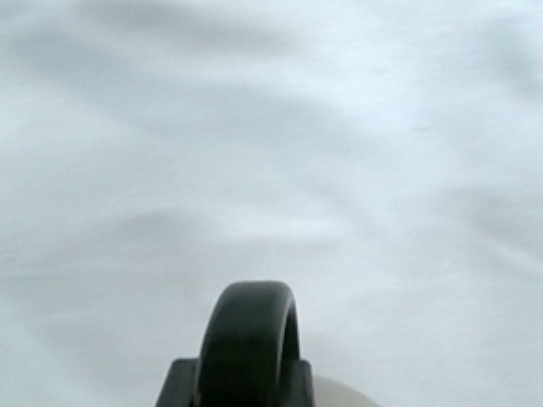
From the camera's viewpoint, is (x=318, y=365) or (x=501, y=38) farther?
(x=318, y=365)

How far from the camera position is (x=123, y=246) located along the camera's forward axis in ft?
0.866

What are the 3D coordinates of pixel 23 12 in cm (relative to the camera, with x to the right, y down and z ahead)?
(-8.4, -6.5, 24.1)

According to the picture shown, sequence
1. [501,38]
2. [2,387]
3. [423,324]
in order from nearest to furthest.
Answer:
1. [501,38]
2. [423,324]
3. [2,387]

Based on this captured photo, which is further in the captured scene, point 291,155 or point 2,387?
point 2,387

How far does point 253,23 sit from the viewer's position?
23.6 cm

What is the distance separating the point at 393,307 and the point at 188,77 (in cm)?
11.0

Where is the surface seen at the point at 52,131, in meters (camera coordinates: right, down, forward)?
(-0.077, -0.026, 0.253)

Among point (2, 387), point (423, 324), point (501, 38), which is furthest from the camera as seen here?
point (2, 387)

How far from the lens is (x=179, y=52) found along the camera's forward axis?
0.791 feet

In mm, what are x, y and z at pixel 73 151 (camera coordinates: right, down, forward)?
(-70, -19, 255)

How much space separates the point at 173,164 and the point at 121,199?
2.3cm

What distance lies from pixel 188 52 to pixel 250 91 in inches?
0.97

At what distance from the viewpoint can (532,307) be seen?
25.8 centimetres

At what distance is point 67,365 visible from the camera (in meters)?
0.281

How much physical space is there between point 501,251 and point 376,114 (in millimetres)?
66

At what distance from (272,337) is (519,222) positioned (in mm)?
140

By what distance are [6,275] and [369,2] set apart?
16.4 cm

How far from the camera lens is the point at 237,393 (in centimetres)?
13.1

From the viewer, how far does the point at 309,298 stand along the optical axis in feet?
0.868

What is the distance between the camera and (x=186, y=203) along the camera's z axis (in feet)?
0.844

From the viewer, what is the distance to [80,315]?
274 mm
